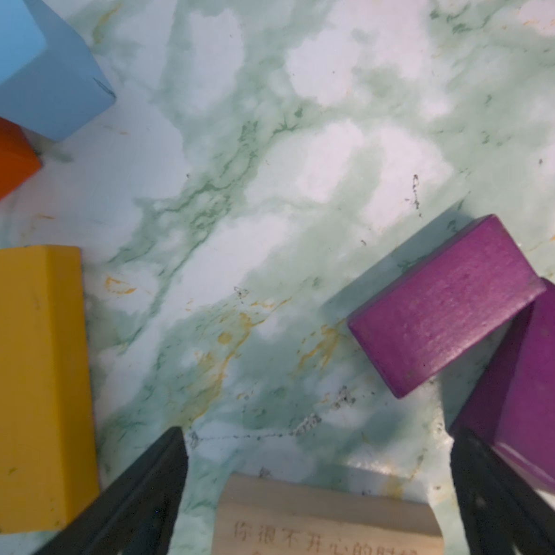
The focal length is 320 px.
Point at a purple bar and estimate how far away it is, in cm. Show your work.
Position in the image: (447, 308)
Endpoints: (370, 359), (519, 249)
Size in pixels = √((519 − 370)² + (359 − 249)²) = 185 px
Real size ≈ 5.8 cm
Distance = focal length × real size / size in pixels = 320 × 5.8 / 185 = 10.0 cm
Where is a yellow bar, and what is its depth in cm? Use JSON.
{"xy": [31, 385], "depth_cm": 10.7}
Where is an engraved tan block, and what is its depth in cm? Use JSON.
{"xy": [329, 522], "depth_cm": 10.4}
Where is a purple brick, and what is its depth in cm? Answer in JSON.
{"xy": [533, 385], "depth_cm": 10.0}
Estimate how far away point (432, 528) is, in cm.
10.6
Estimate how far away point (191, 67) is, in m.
0.121
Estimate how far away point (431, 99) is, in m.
0.118
